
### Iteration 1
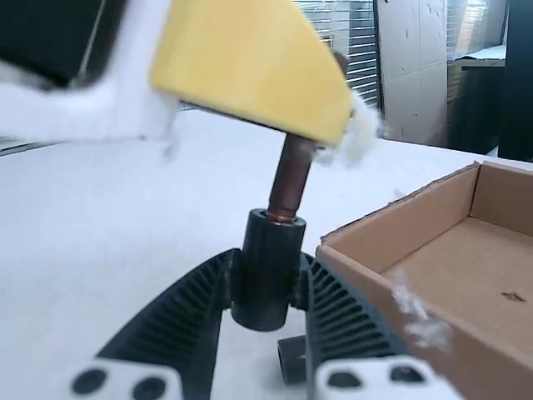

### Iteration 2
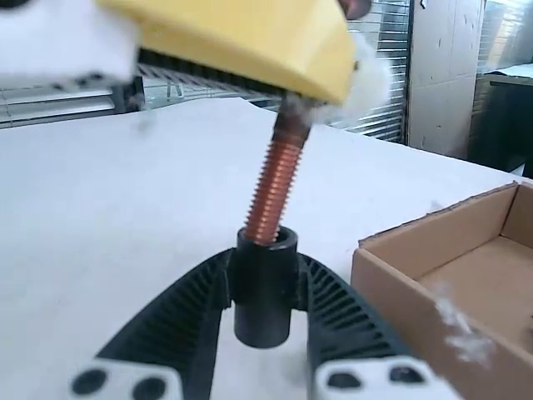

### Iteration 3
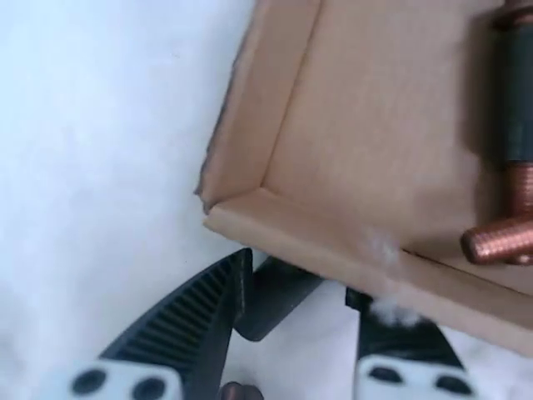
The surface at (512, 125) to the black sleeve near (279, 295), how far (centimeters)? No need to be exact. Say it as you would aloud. eight centimetres
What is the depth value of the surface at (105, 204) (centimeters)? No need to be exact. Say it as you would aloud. fourteen centimetres
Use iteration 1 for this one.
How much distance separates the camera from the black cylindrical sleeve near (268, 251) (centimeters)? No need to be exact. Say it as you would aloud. eleven centimetres
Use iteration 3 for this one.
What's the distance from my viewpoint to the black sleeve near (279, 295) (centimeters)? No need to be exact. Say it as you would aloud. twelve centimetres
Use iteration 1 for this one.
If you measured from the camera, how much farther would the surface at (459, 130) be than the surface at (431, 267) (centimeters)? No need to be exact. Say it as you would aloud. one hundred twenty-seven centimetres
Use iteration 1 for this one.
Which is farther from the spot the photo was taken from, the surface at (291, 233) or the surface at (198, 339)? the surface at (291, 233)
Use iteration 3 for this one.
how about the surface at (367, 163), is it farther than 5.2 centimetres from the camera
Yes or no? yes
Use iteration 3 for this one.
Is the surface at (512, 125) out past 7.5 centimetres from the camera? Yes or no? yes
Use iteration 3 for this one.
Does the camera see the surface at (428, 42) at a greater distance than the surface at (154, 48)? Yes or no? no
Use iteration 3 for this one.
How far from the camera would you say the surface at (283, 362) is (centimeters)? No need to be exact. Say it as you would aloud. thirteen centimetres
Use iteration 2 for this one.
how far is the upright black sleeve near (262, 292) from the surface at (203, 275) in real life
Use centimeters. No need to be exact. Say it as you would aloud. two centimetres
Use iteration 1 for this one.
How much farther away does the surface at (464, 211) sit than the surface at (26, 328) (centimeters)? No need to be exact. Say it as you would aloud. seven centimetres
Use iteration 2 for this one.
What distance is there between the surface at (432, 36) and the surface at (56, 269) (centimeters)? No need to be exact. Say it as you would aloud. one hundred ten centimetres
